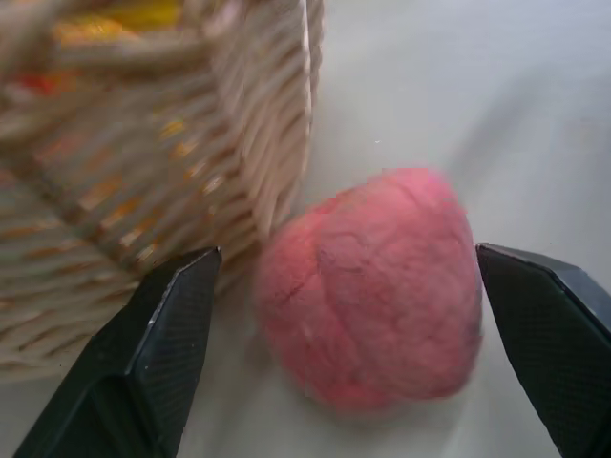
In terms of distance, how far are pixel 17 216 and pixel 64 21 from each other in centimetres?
3.5

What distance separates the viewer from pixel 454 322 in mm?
86

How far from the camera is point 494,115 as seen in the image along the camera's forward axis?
199 mm

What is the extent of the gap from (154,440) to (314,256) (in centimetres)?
5.0

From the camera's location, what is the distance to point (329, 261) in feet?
0.29

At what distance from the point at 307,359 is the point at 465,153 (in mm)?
139

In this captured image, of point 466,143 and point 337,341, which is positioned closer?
point 337,341

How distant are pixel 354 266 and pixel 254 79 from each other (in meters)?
0.05

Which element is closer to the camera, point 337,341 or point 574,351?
point 574,351

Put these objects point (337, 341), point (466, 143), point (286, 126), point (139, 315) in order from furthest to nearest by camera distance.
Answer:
point (466, 143)
point (286, 126)
point (337, 341)
point (139, 315)

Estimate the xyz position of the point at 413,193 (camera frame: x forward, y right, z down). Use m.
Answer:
(0.092, 0.026, -0.009)

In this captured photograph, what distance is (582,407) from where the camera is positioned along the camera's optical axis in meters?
0.06

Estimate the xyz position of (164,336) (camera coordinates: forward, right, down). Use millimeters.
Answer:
(65, -24, 18)

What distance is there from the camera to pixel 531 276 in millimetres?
76

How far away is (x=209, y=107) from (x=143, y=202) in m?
0.03

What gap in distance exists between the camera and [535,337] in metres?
0.08

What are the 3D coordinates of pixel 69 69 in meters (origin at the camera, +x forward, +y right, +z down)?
(0.065, -0.041, -0.028)

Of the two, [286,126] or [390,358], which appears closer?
[390,358]

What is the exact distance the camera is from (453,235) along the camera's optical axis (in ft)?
0.29

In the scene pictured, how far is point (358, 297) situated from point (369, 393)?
2.6 cm

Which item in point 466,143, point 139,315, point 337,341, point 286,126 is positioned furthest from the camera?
point 466,143

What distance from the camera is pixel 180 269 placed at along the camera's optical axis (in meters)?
0.07

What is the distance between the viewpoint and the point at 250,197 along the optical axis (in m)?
0.11
